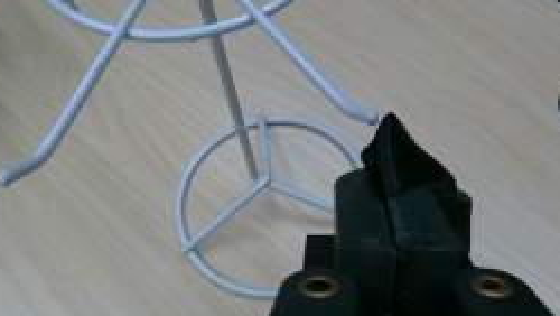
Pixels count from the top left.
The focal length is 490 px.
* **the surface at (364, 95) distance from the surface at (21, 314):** 28.2 centimeters
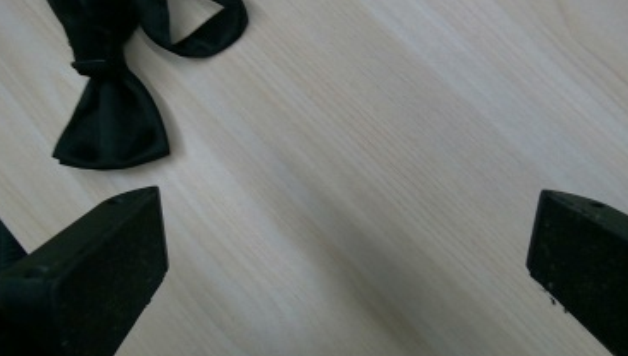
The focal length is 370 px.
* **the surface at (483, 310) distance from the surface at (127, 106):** 17.4 centimeters
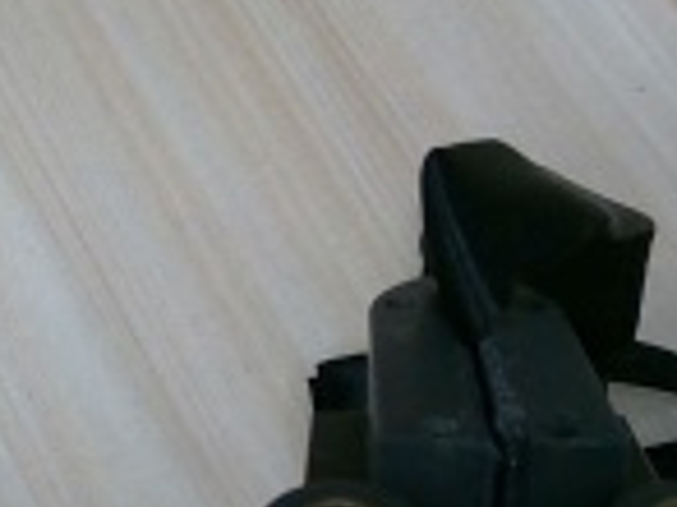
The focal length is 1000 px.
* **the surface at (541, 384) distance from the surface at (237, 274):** 13.7 centimeters
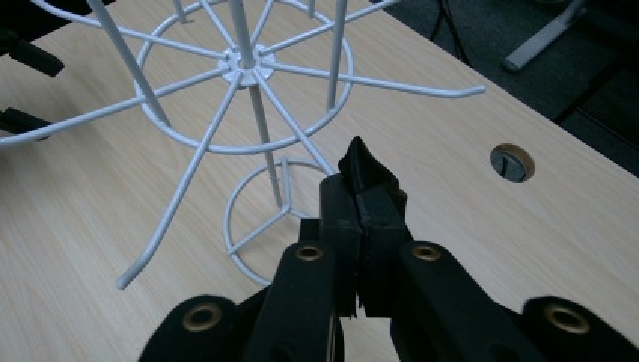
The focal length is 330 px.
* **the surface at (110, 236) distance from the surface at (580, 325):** 37.2 centimeters
